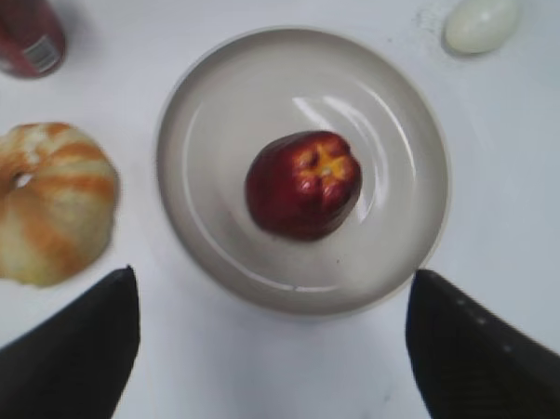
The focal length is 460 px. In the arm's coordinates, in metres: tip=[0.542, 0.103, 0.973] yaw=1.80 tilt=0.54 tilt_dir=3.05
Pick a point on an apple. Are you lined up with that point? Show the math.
Apple: at (304, 176)
Going straight down, the gripper lands at: (217, 275)
Offset right in the image ≈ 0.046 m
Offset up in the image ≈ 0.058 m
Image right, in the arm's axes = (cos(yaw), sin(yaw)) = (cos(1.80), sin(1.80)) = (-0.227, 0.974)
Image up, in the arm's axes = (-sin(yaw), cos(yaw)) = (-0.974, -0.227)
Move = offset right × image right + offset up × image up = 0.046 × (-0.227, 0.974) + 0.058 × (-0.974, -0.227) = (-0.067, 0.032) m
Goal = tip + move = (0.542, 0.103) + (-0.067, 0.032) = (0.475, 0.135) m
Distance to move = √((-0.067)² + 0.032²) = 0.074 m
Lined up (within 0.02 m)? 0.074 ≥ 0.02, so no
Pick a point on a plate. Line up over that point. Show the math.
Plate: at (273, 84)
Going straight down, the gripper lands at: (217, 275)
Offset right in the image ≈ 0.040 m
Offset up in the image ≈ 0.137 m
Image right, in the arm's axes = (cos(yaw), sin(yaw)) = (cos(1.80), sin(1.80)) = (-0.227, 0.974)
Image up, in the arm's axes = (-sin(yaw), cos(yaw)) = (-0.974, -0.227)
Move = offset right × image right + offset up × image up = 0.040 × (-0.227, 0.974) + 0.137 × (-0.974, -0.227) = (-0.143, 0.008) m
Goal = tip + move = (0.542, 0.103) + (-0.143, 0.008) = (0.399, 0.111) m
Distance to move = √((-0.143)² + 0.008²) = 0.143 m
Lined up already (within 0.02 m)? 0.143 ≥ 0.02, so no
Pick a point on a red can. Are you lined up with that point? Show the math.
Red can: at (11, 21)
Going straight down, the gripper lands at: (217, 275)
Offset right in the image ≈ -0.127 m
Offset up in the image ≈ 0.149 m
Image right, in the arm's axes = (cos(yaw), sin(yaw)) = (cos(1.80), sin(1.80)) = (-0.227, 0.974)
Image up, in the arm's axes = (-sin(yaw), cos(yaw)) = (-0.974, -0.227)
Move = offset right × image right + offset up × image up = -0.127 × (-0.227, 0.974) + 0.149 × (-0.974, -0.227) = (-0.116, -0.158) m
Goal = tip + move = (0.542, 0.103) + (-0.116, -0.158) = (0.426, -0.055) m
Distance to move = √((-0.116)² + (-0.158)²) = 0.196 m
Lined up (within 0.02 m)? 0.196 ≥ 0.02, so no
